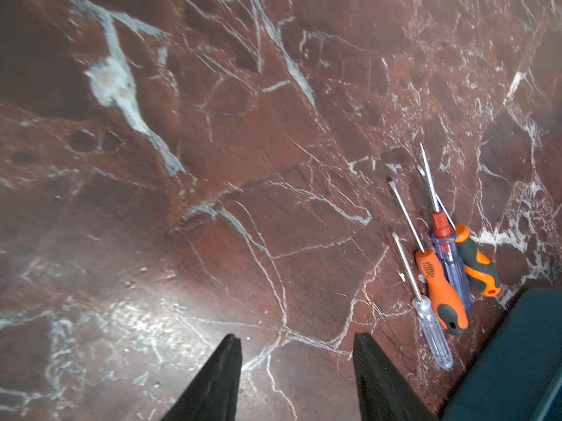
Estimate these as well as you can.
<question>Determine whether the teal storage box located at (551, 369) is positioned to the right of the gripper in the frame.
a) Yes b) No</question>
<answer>a</answer>
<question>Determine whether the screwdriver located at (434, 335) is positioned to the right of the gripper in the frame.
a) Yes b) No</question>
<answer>a</answer>
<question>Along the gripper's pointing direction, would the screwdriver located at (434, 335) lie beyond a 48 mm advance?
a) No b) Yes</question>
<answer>b</answer>
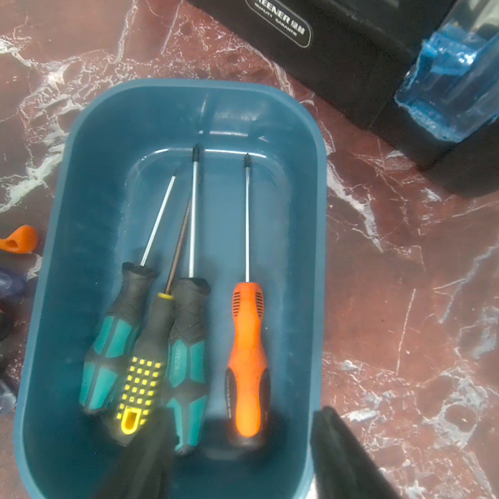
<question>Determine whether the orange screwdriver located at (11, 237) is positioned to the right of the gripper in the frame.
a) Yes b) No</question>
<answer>b</answer>
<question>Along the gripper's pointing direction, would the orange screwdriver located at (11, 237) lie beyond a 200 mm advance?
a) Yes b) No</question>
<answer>b</answer>
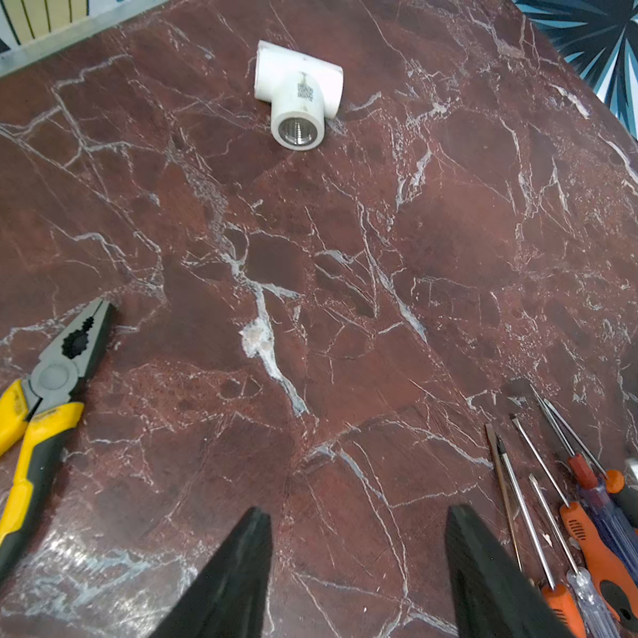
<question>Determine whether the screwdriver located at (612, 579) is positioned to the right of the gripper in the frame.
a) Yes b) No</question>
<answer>a</answer>
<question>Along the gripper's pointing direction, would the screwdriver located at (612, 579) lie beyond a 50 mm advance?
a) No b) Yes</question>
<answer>b</answer>
